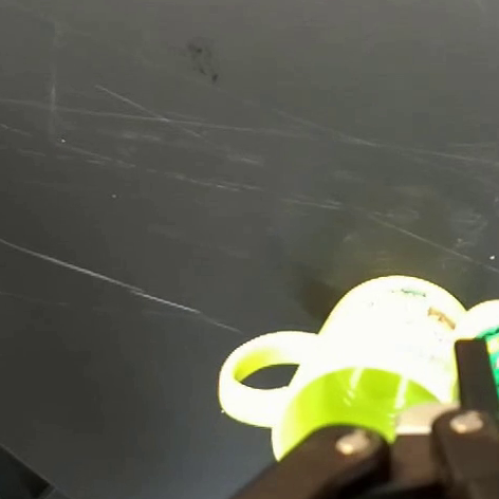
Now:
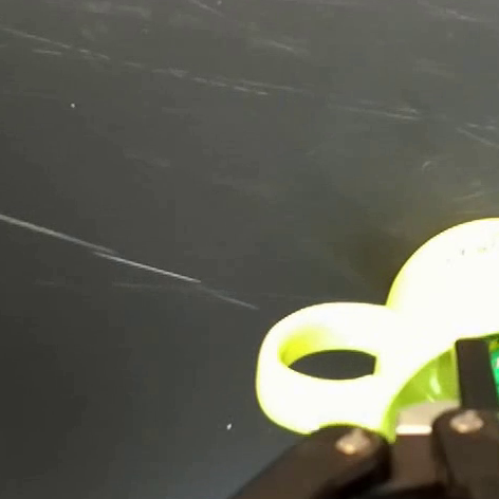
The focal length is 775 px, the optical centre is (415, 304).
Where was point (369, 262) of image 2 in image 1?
[312, 303]
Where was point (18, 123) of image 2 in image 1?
[79, 206]
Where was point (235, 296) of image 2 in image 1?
[225, 323]
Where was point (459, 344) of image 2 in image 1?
moved
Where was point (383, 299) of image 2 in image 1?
[317, 330]
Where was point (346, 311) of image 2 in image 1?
[291, 337]
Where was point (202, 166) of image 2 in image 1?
[198, 236]
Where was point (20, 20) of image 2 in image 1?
[80, 142]
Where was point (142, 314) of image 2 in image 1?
[162, 332]
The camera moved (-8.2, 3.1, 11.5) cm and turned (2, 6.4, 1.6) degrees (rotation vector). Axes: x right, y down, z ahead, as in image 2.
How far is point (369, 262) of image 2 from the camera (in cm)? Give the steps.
Same point in image 1: (312, 303)
Lens distortion: small
With the camera's turn undone = (312, 303) rotated by (-2, -6.4, -1.6) degrees = (222, 335)
Disparity in x = 222 − 369 = -147 px
Pixels from centre = 222 − 415 = -193 px
Depth = (focal length × move right − pixels from centre × move ahead) ÷ disparity = (775 × (-8.2) − (-193) × 11.5) ÷ (-147) = (-6355 − (-2219.5)) ÷ (-147) = -4135.5 ÷ (-147) = 28.1 cm
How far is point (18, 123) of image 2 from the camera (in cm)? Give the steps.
Same point in image 1: (79, 206)
Lens distortion: small
With the camera's turn undone = (79, 206) rotated by (-2, -6.4, -1.6) degrees = (-30, 240)
Disparity in y = 240 − 123 = 117 px
Pixels from centre = 240 − 304 = -64 px
Depth = (focal length × move down − pixels from centre × move ahead) ÷ disparity = (775 × 3.1 − (-64) × 11.5) ÷ 117 = (2402.5 − (-736)) ÷ 117 = 3138.5 ÷ 117 = 26.8 cm
